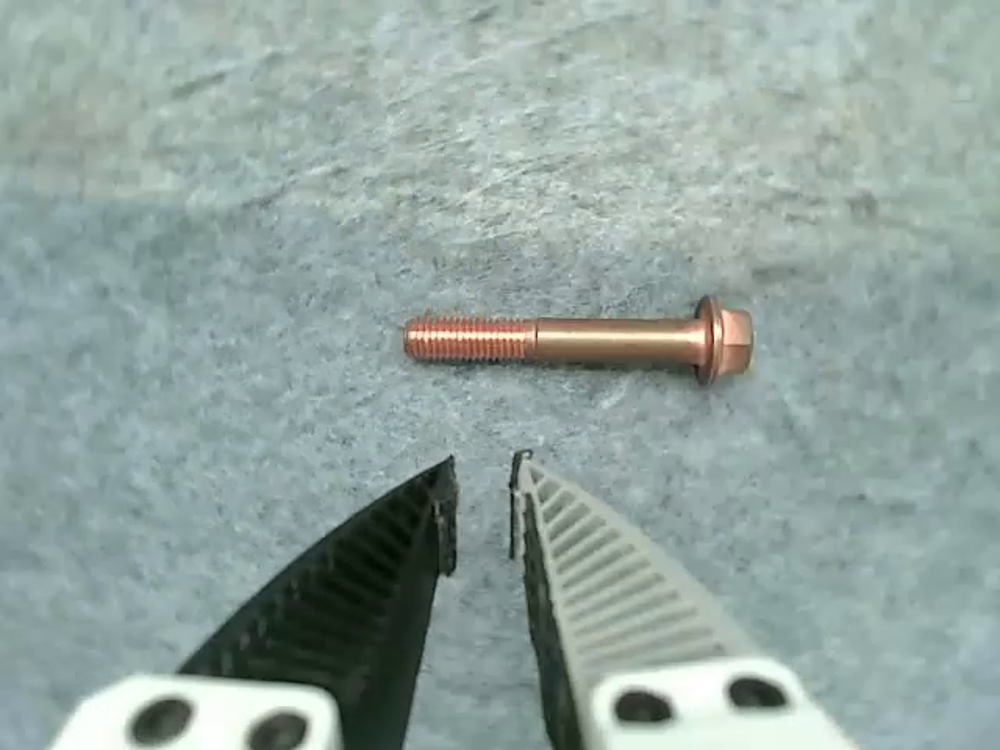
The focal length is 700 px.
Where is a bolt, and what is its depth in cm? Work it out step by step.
Pixel: (577, 339)
Edge pixels: (403, 339), (752, 339)
Apparent size = 752 - 403 = 349 px
Physical size ≈ 7.6 cm
Distance = focal length × physical size / apparent size = 700 × 7.6 / 349 = 15.2 cm
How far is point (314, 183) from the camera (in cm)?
15.5
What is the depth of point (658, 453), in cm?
17.0
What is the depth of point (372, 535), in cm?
11.1
